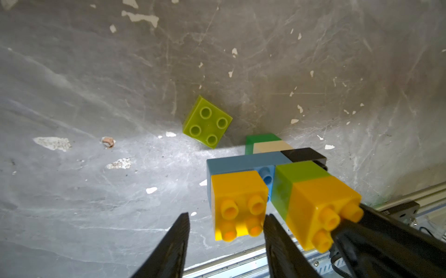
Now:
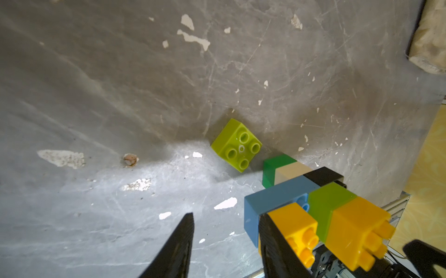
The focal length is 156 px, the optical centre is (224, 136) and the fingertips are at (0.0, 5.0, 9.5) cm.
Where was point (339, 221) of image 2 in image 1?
[298, 194]
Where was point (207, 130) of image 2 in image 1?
[176, 110]
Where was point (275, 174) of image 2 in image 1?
[253, 149]
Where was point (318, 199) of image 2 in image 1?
[285, 172]
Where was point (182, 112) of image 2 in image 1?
[145, 94]
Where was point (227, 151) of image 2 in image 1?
[190, 128]
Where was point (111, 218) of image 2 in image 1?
[105, 192]
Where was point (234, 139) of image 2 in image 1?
[195, 116]
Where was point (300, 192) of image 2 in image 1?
[267, 163]
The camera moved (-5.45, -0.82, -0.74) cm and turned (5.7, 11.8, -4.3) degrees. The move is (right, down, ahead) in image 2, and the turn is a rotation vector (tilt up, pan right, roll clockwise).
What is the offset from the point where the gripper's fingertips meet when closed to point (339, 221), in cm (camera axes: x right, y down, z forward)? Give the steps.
In image 1: (298, 194)
Lens distortion: small
Without the rotation = (298, 194) rotated by (-5.7, -11.8, 4.3) degrees = (259, 212)
Shift in x = 259 - 339 = -80 px
Pixels from centre = 259 - 224 = 35 px
Depth = (focal length · move right - pixels from centre · move ahead) / shift = (156 · (-5.45) - 35 · (-0.74)) / (-80) = (-850.2 - (-25.9)) / (-80) = -824.3 / (-80) = 10.3 cm
Right of the camera ≈ 7.7 cm
Down from the camera ≈ 5.3 cm
From the fingertips = (right, down, depth) - fingertips = (7.7, 5.3, 10.3) - (0.0, 5.0, 9.5) = (7.7, 0.3, 0.8) cm
Would the fingertips close on that exact spot? no
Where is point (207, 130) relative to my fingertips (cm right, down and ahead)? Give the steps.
In image 1: (176, 110)
Lens distortion: small
Without the rotation = (176, 110) rotated by (-5.7, -11.8, 4.3) degrees = (141, 119)
Shift in x = 141 - 207 = -66 px
Pixels from centre = 141 - 224 = -83 px
Depth = (focal length · move right - pixels from centre · move ahead) / shift = (156 · (-5.45) - (-83) · (-0.74)) / (-66) = (-850.2 - 61.42) / (-66) = -911.62 / (-66) = 13.8 cm
Right of the camera = (x - centre x) · depth / focal length = (207 - 224) · 13.8 / 156 = -1.5 cm
Down from the camera = (y - centre y) · depth / focal length = (130 - 136) · 13.8 / 156 = -0.5 cm
From the fingertips = (right, down, depth) - fingertips = (-1.5, -0.5, 13.8) - (0.0, 5.0, 9.5) = (-1.5, -5.5, 4.3) cm
Would the fingertips close on that exact spot? no
